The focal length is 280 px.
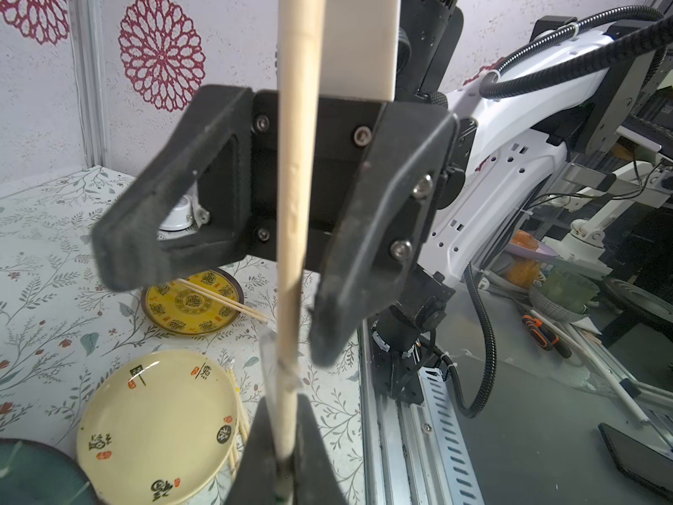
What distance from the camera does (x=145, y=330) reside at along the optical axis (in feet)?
1.146

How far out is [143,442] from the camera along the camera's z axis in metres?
0.253

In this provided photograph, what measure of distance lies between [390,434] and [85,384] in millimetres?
361

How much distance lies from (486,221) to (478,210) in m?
0.014

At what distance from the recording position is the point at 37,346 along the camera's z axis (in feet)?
0.926

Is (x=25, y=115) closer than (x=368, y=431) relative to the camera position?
No

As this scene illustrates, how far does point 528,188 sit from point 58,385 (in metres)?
0.548

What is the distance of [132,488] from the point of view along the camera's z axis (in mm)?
222

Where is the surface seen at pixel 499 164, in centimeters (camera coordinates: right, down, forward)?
(17.4, -9.1, 34.1)

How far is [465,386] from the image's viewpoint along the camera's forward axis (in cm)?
48.7

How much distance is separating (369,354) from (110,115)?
2.623ft

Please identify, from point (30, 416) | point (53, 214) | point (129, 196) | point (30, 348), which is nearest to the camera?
point (129, 196)

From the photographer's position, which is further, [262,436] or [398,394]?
[398,394]

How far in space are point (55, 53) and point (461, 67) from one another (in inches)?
33.08

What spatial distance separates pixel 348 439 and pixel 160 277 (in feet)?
1.117

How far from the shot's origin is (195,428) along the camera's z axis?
28.1 centimetres

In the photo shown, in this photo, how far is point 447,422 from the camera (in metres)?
0.417

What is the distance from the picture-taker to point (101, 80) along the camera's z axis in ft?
1.952

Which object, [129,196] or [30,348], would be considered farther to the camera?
[30,348]

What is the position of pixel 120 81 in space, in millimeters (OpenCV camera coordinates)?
(-519, -385, 600)

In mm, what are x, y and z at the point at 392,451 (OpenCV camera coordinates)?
(62, 221, 352)

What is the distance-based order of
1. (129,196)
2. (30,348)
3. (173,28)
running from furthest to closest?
(173,28)
(30,348)
(129,196)

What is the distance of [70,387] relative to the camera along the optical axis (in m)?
0.266
